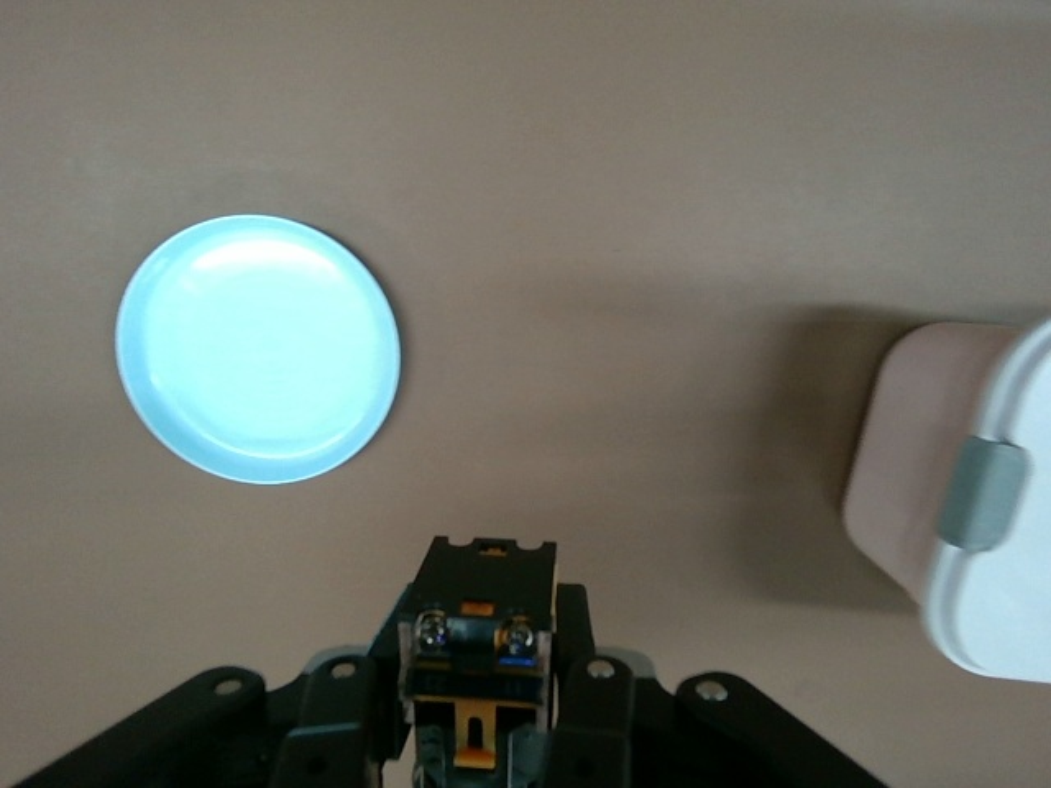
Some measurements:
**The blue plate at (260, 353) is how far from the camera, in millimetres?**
448 millimetres

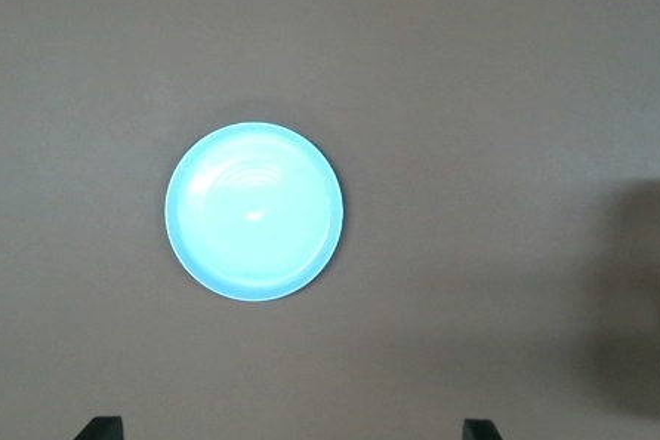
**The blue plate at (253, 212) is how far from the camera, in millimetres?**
612 millimetres

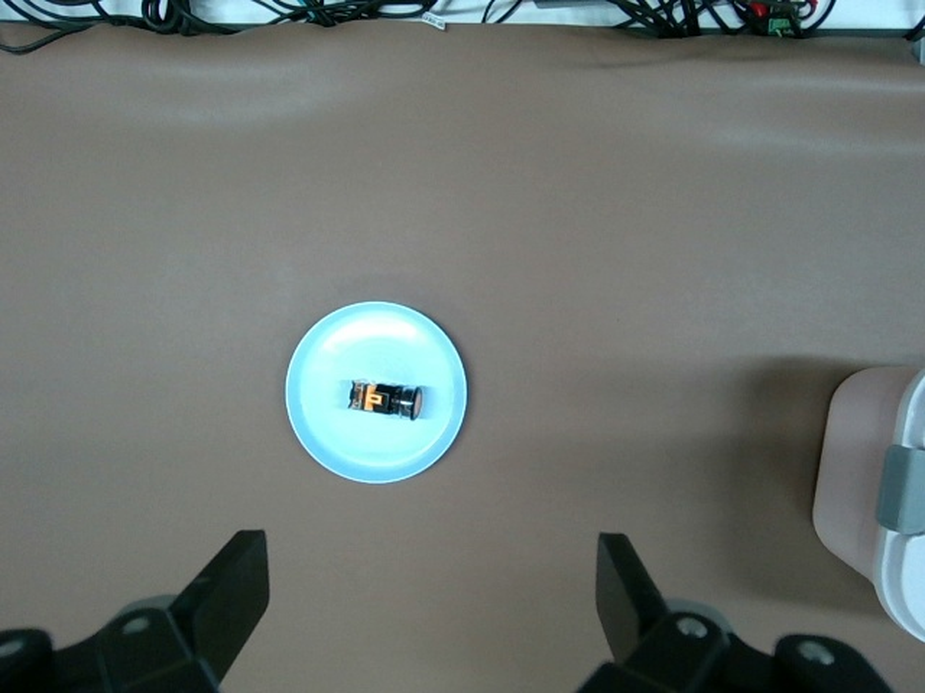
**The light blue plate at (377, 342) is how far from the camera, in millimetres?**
585 millimetres

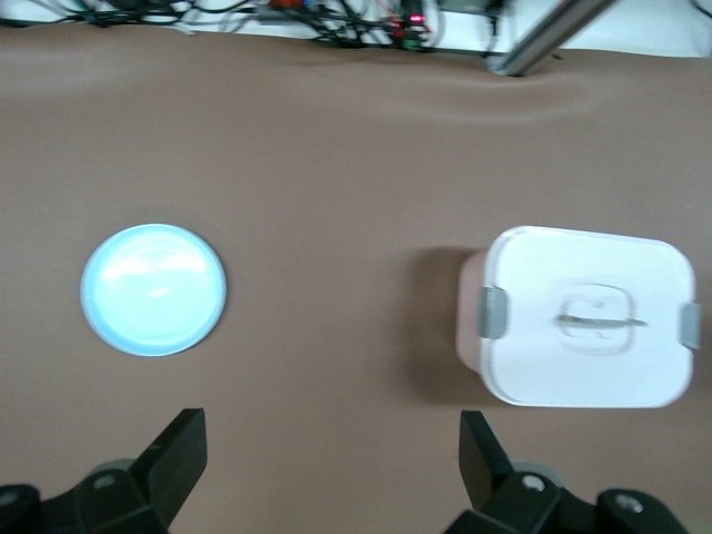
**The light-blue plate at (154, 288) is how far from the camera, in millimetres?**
614 millimetres

